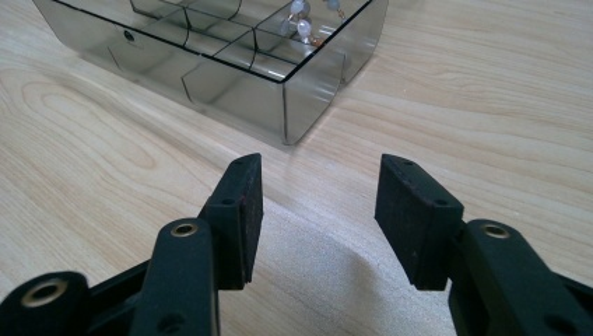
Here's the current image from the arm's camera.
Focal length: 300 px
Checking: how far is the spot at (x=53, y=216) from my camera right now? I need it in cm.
The camera is 13.2 cm from the spot at (x=53, y=216).
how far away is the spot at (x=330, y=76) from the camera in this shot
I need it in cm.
Depth: 15.6 cm.
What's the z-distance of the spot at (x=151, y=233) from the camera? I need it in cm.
I'd say 12.6 cm.
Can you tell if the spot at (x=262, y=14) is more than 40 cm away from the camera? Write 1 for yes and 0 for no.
0
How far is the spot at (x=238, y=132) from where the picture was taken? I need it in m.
Approximately 0.164 m.
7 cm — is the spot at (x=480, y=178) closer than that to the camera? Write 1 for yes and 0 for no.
0
